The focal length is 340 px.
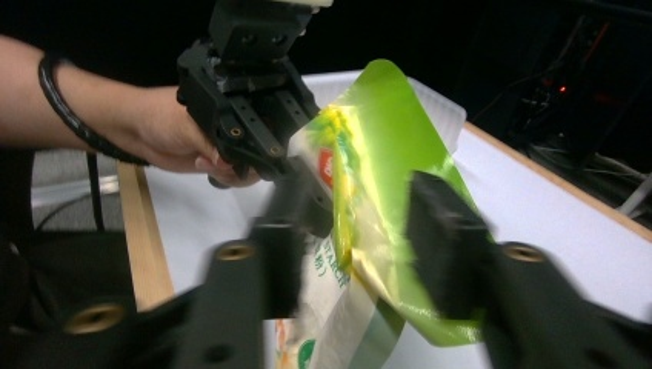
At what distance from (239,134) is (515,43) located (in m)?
1.566

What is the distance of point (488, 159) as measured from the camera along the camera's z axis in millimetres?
514

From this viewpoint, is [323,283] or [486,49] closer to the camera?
[323,283]

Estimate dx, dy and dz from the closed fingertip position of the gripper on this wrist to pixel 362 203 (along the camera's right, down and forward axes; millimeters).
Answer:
(5, 1, 17)

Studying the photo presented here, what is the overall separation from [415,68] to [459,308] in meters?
1.620

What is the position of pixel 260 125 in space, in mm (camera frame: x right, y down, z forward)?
(-35, -32, 182)

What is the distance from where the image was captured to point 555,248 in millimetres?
372

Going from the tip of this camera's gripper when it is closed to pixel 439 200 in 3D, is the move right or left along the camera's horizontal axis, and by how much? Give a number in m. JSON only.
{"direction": "right", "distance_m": 0.019}

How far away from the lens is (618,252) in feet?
1.237

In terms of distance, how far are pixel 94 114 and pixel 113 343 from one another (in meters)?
0.260

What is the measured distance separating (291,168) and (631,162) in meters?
2.301

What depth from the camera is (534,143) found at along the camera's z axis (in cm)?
195.4

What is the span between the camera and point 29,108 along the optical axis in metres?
0.269

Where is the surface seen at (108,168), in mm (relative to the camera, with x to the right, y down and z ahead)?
(-934, -68, 1430)

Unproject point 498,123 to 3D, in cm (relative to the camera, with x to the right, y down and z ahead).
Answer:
(85.0, -29.6, 163.1)

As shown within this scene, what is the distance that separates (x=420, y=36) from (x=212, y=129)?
150.0 centimetres

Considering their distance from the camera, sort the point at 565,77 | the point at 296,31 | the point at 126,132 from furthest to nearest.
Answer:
1. the point at 565,77
2. the point at 126,132
3. the point at 296,31

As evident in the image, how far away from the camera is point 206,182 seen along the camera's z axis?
15.58 inches

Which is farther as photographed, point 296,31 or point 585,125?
point 585,125

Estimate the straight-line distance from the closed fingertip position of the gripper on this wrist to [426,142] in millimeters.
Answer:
56

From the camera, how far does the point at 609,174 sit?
5.833 ft

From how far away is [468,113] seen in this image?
1593 millimetres

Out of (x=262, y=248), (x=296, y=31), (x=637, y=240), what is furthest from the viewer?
(x=637, y=240)

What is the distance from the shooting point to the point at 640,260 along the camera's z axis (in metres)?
0.372

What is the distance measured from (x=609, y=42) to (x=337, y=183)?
7.319ft

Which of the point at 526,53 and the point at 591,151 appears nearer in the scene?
the point at 526,53

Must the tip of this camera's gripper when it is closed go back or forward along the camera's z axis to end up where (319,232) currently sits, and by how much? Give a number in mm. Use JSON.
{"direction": "forward", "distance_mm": 54}
